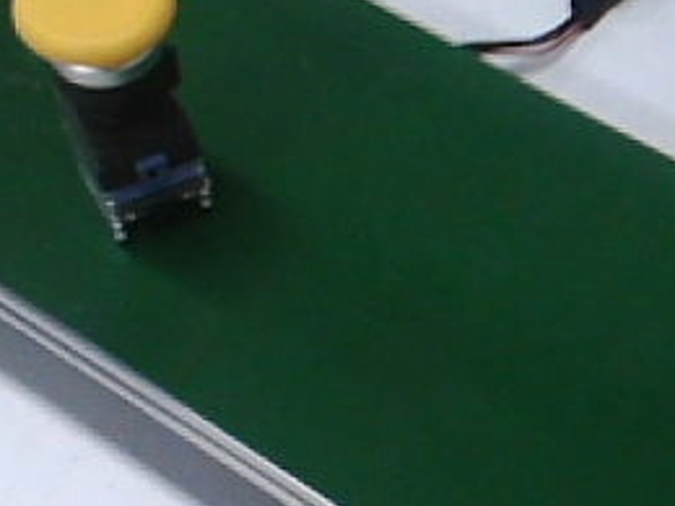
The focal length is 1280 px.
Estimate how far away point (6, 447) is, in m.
0.40
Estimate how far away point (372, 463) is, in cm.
32.6
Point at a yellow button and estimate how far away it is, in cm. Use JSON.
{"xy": [94, 3], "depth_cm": 27.8}
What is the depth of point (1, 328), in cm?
42.1
